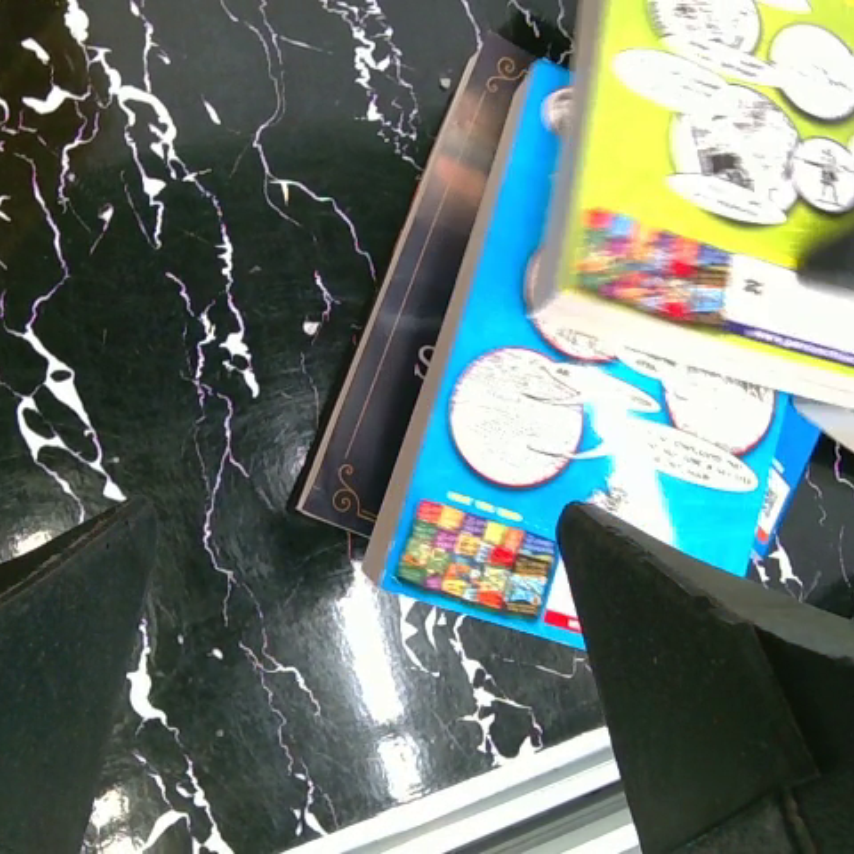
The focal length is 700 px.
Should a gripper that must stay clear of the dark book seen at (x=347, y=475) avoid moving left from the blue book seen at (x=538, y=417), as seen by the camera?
Yes.
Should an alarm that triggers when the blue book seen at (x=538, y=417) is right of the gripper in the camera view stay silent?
No.
